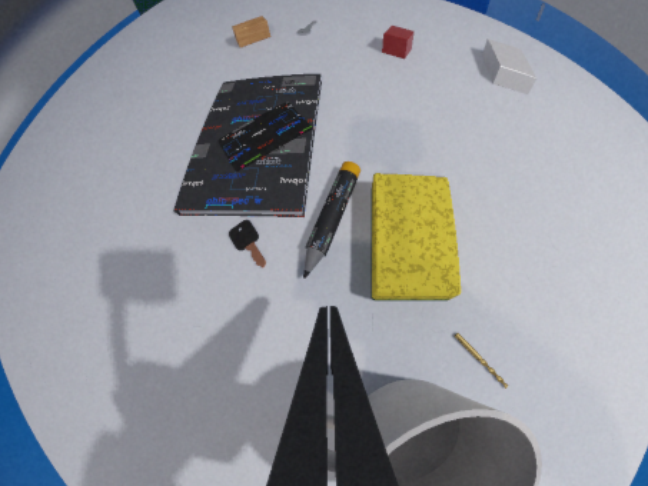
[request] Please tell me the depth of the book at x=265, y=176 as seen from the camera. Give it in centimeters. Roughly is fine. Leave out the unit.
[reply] 25
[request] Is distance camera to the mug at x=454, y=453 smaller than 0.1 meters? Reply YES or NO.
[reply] NO
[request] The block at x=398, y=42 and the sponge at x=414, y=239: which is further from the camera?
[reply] block
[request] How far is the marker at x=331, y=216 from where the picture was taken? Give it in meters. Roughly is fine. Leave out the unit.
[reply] 0.22
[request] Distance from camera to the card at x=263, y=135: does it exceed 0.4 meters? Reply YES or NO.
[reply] NO
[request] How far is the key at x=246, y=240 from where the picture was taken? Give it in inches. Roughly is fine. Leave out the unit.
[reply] 9
